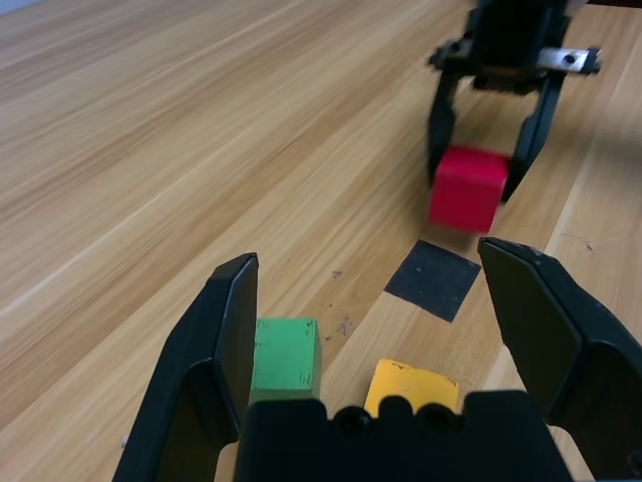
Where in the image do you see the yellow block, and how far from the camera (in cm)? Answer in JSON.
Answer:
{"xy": [409, 387], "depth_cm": 18.8}

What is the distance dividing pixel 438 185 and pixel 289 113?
228mm

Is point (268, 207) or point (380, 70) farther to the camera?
point (380, 70)

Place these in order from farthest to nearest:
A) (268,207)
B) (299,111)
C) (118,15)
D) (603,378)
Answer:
(118,15), (299,111), (268,207), (603,378)

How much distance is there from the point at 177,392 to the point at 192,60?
1.783 feet

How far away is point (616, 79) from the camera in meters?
0.423

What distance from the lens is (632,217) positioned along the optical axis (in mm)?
296

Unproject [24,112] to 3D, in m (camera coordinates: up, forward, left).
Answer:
(0.154, 0.466, 0.350)

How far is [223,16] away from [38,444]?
2.018ft

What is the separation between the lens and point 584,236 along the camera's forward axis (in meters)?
0.289

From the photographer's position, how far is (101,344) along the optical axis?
0.837ft

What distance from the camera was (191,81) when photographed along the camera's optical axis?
483 millimetres

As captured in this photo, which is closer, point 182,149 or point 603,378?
point 603,378

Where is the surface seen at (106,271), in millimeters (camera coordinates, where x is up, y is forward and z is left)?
(-21, 296, 160)

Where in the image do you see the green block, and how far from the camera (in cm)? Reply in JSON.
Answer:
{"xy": [285, 360], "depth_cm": 19.6}

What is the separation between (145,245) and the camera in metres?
0.311

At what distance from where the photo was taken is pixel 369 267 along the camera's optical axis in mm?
284

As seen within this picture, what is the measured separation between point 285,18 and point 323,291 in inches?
19.48

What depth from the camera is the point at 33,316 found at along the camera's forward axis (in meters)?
0.273
